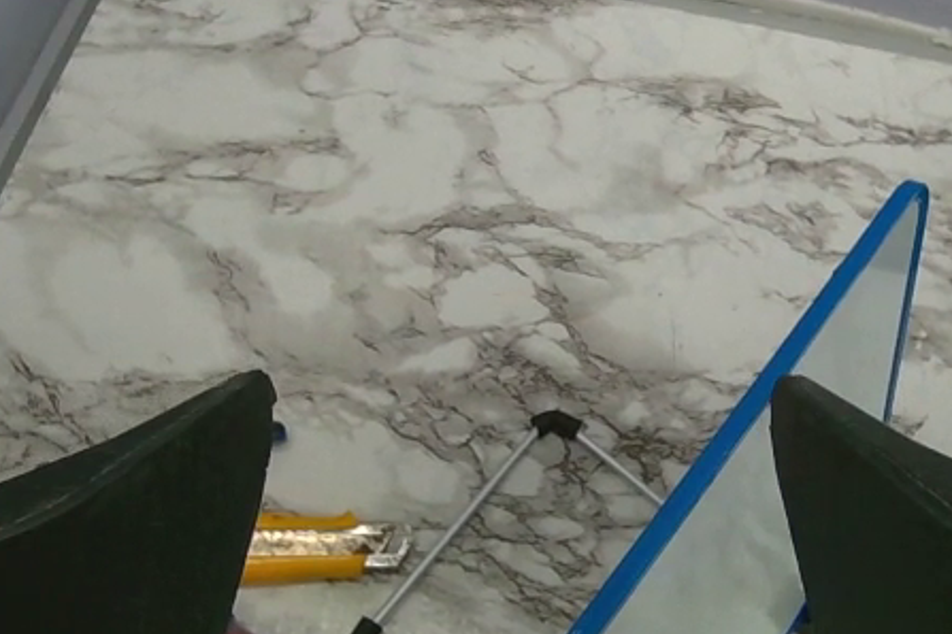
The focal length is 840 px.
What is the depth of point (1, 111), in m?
0.50
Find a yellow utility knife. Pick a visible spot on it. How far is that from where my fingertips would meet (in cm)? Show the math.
Where the fingertips would meet: pixel (520, 395), depth ≈ 14.9 cm
Yellow utility knife: pixel (292, 549), depth ≈ 36.6 cm
Ahead = object depth - fingertip depth = 36.6 - 14.9 = 21.7 cm
Right of the fingertips ≈ -11.0 cm
Down from the fingertips ≈ 9.6 cm
Distance = √(ahead² + right² + down²) = √(21.7² + (-11.0)² + 9.6²) = 26.2 cm
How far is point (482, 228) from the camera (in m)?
0.47
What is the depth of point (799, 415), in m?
0.13
